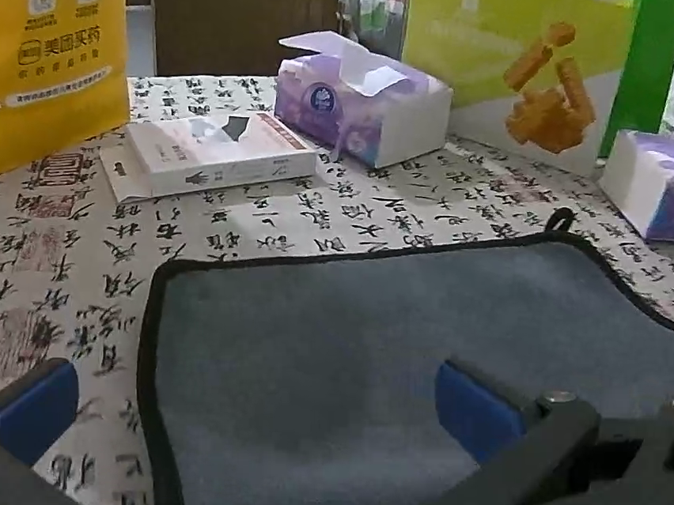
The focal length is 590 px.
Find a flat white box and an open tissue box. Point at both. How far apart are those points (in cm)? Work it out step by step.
Flat white box: at (223, 159), depth ≈ 42.6 cm
Open tissue box: at (365, 103), depth ≈ 45.6 cm
Gap across the image ≈ 12.0 cm
Depth gap = 45.6 − 42.6 = 3.0 cm
Straight-line distance = √(gap across the image² + depth gap²) = √(12.0² + 3.0²) = 12.4 cm
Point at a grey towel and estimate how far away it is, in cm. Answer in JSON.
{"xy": [389, 325], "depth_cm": 29.3}
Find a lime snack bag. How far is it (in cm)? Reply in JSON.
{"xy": [516, 64], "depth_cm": 48.4}
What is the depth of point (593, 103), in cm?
46.1
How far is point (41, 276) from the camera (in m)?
0.331
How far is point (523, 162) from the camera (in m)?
0.514
